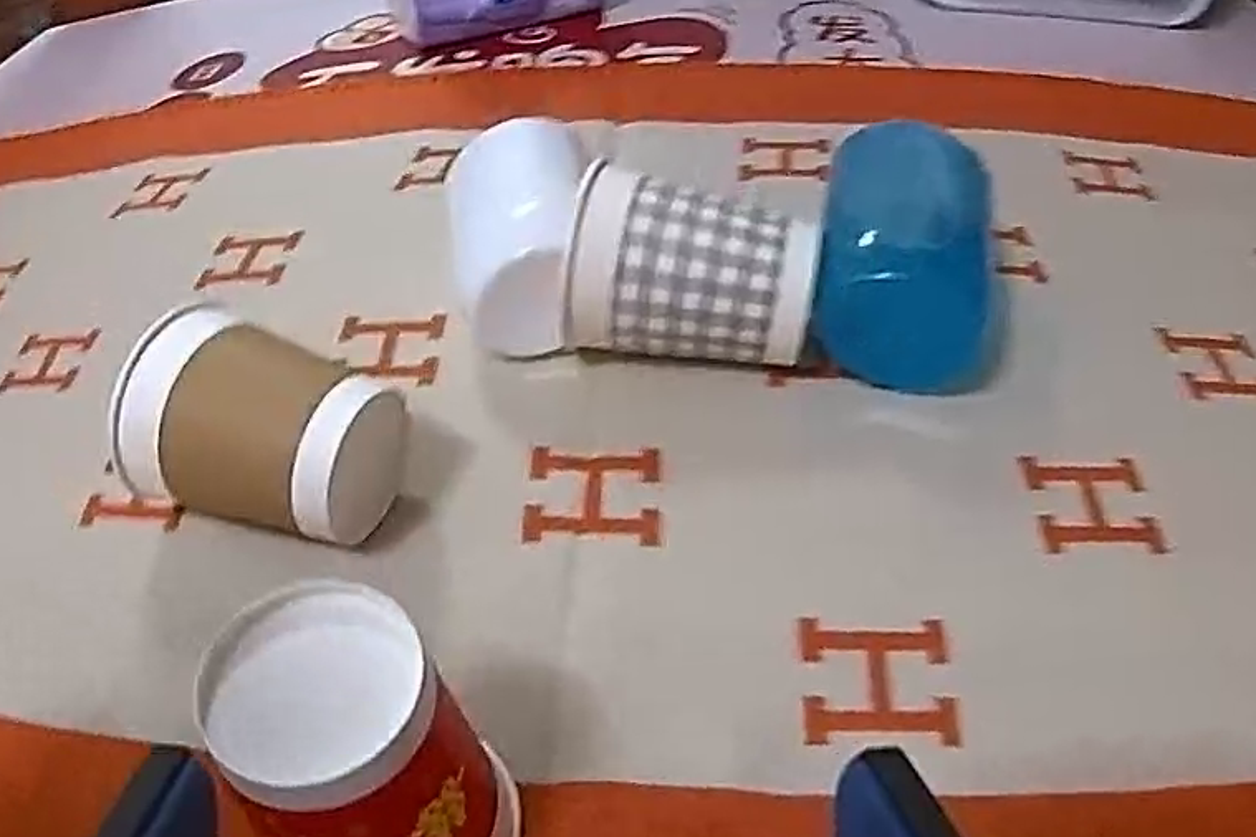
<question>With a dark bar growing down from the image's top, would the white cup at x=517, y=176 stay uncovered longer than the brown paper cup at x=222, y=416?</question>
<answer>No</answer>
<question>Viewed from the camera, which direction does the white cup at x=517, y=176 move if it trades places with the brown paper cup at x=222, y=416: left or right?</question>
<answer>Left</answer>
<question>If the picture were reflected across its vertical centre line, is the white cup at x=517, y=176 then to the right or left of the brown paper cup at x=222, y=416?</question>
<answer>Left</answer>
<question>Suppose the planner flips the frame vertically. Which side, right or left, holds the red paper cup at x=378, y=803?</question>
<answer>Left</answer>
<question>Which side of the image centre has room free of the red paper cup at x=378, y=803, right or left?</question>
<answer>Right</answer>
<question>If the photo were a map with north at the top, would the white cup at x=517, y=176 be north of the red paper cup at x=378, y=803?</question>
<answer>Yes</answer>
